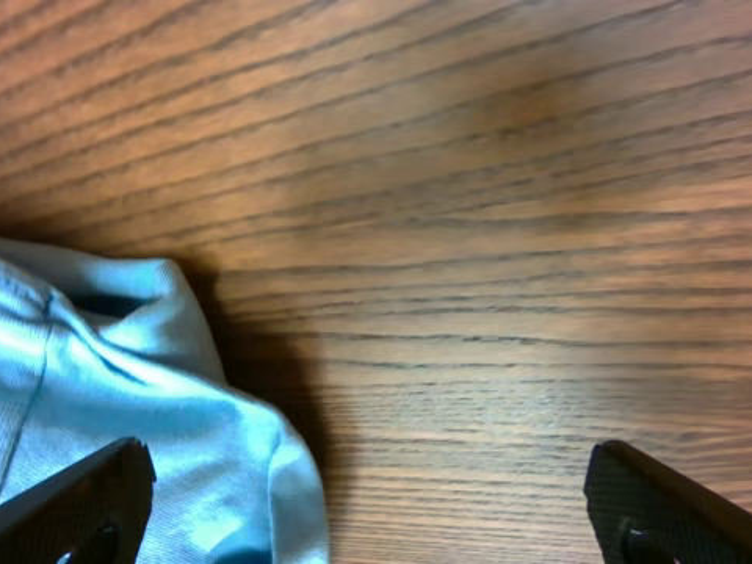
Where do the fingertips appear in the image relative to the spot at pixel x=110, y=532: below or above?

above

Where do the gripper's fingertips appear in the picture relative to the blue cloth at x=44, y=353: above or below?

below

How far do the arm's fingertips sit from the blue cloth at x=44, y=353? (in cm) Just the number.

10.3

